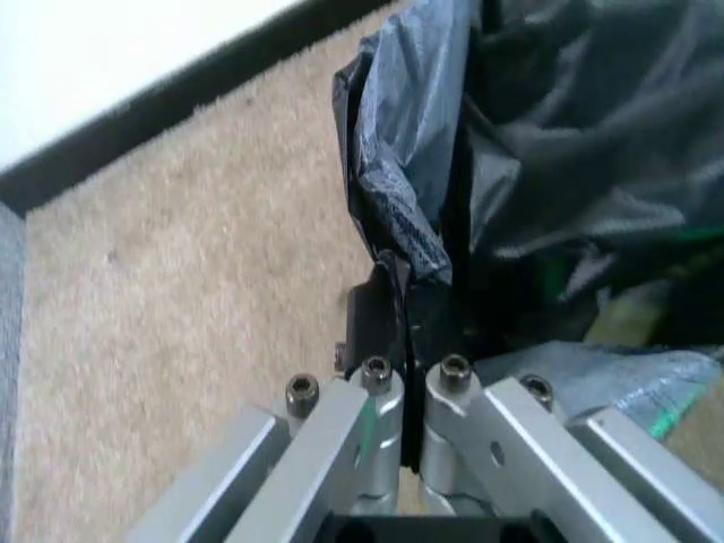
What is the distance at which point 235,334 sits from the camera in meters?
0.378

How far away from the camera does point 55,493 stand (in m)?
0.344

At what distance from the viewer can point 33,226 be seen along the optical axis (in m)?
0.489

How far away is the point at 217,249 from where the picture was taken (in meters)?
0.425

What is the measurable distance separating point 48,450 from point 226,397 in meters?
0.190

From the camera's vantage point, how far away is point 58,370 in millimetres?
397

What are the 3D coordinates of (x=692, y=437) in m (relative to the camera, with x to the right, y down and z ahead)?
(0.258, 0.098, 0.283)

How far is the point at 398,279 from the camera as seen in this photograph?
121 mm

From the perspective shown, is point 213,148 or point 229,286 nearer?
point 229,286

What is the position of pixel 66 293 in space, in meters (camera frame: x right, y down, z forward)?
(-0.359, 0.022, 0.439)

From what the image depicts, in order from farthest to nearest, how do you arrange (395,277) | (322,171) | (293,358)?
(322,171), (293,358), (395,277)

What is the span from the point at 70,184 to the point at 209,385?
0.334 metres

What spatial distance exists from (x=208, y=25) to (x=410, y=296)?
1.539 ft

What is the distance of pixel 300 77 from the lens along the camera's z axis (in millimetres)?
515

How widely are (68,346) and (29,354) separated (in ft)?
0.166

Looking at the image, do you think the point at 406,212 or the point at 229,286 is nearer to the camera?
the point at 406,212

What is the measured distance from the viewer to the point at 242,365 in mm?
364

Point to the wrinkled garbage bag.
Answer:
(532,146)
